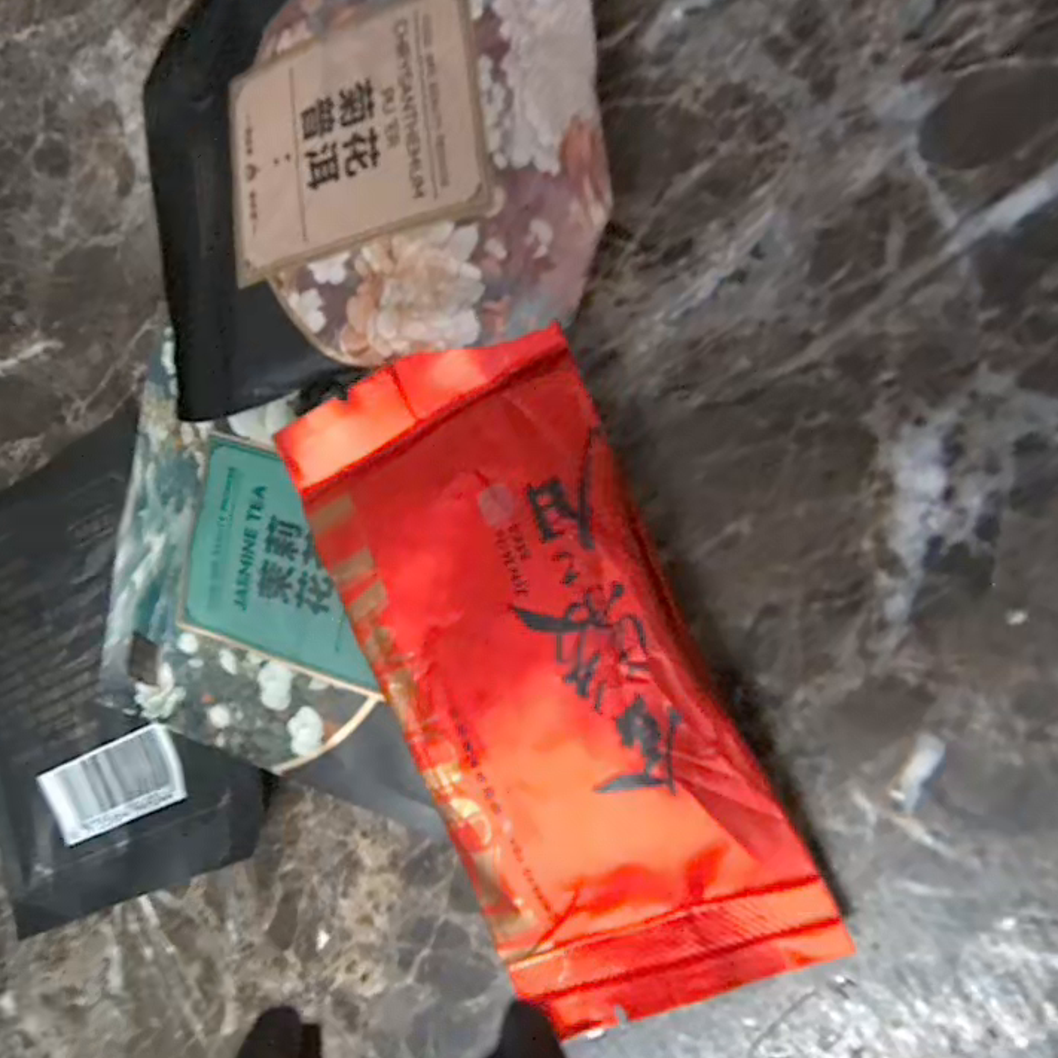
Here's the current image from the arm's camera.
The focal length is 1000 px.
Q: How far away from the viewer does the salmon tea bag seen at (642, 869) sit?
A: ~15.9 centimetres
Q: How much is the width of the salmon tea bag seen at (642, 869)?
A: ~5.0 centimetres
Q: the depth at the barcode seen at (116, 783)?
A: ~21.7 centimetres
